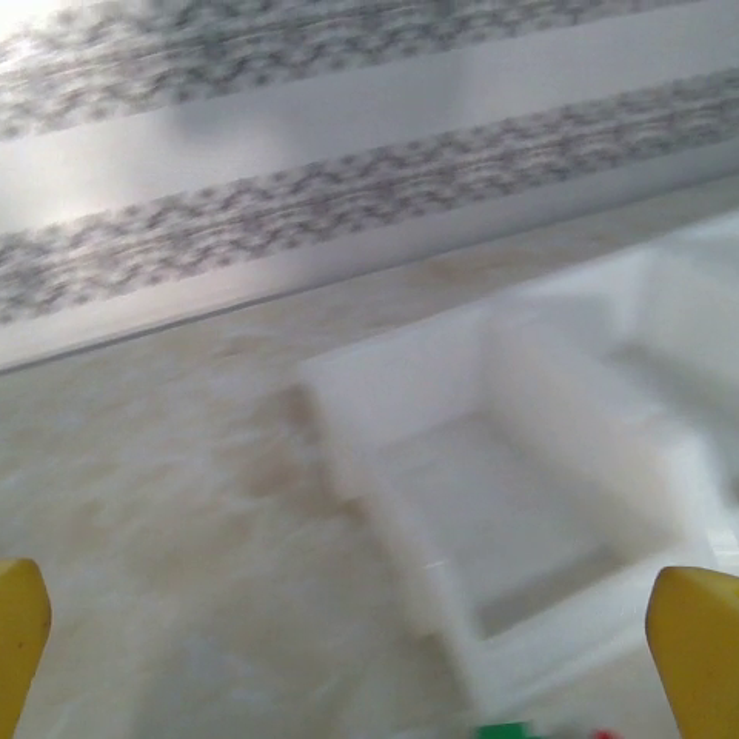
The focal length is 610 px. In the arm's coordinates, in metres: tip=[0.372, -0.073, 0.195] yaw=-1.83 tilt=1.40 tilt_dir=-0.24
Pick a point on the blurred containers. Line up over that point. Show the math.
Blurred containers: at (584, 462)
Going straight down, the gripper lands: below the image
Error right in the image ≈ 0.104 m
Error up in the image ≈ 0.164 m
Image right, in the arm's axes = (cos(yaw), sin(yaw)) = (cos(-1.83), sin(-1.83)) = (-0.256, -0.967)
Image up, in the arm's axes = (-sin(yaw), cos(yaw)) = (0.967, -0.256)
Move = error right × image right + error up × image up = 0.104 × (-0.256, -0.967) + 0.164 × (0.967, -0.256) = (0.132, -0.143) m
Target = tip + move = (0.372, -0.073) + (0.132, -0.143) = (0.504, -0.216) m
Length of the move = √(0.132² + (-0.143)²) = 0.195 m
Lined up to begin with (within 0.02 m)? 0.195 ≥ 0.02, so no
